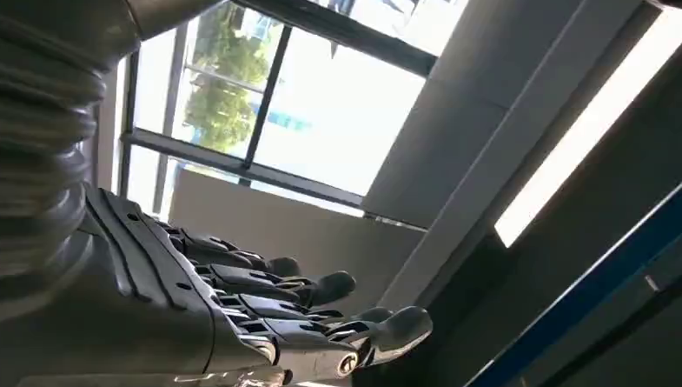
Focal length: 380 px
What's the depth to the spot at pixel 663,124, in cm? 248.7 centimeters.
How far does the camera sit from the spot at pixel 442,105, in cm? 316.9 centimeters.
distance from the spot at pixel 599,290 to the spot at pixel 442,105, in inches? 76.9 inches.
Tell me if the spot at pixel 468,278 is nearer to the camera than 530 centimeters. Yes.
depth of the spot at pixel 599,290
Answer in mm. 1625 millimeters.
